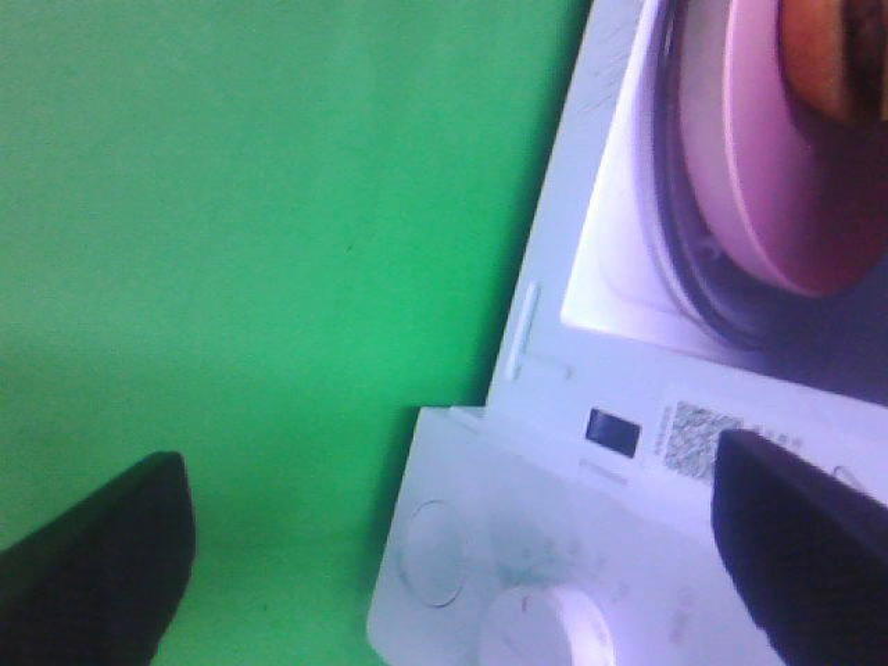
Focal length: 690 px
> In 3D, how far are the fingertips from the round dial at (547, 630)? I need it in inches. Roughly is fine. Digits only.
4
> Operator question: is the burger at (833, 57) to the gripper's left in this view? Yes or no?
no
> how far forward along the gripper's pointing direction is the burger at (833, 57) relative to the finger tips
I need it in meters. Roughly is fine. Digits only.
0.20
